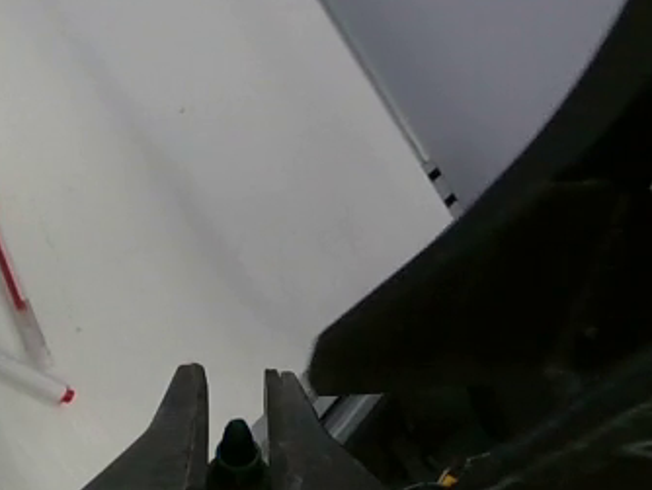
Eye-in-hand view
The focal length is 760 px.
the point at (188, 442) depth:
0.101 meters
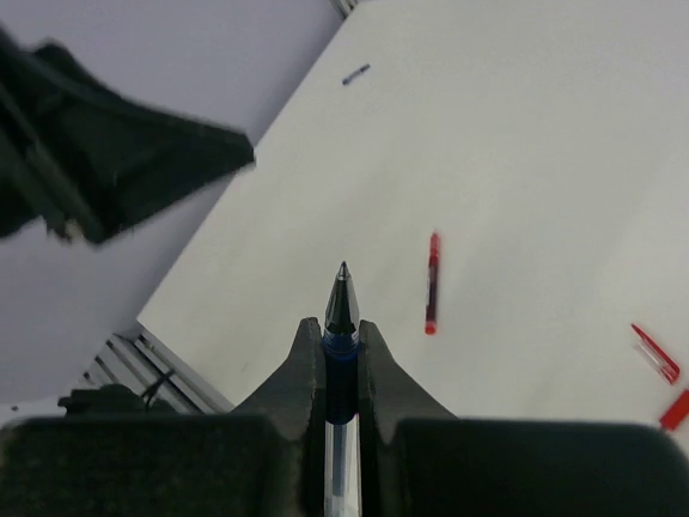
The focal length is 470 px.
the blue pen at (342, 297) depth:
0.107 meters
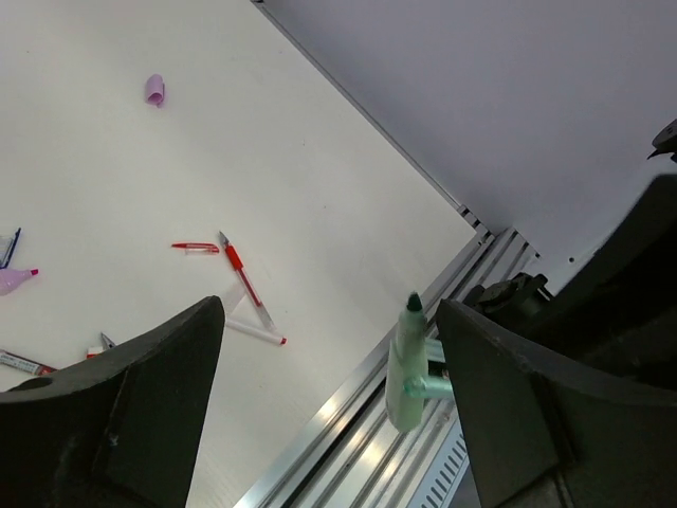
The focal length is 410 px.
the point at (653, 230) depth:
0.176 meters
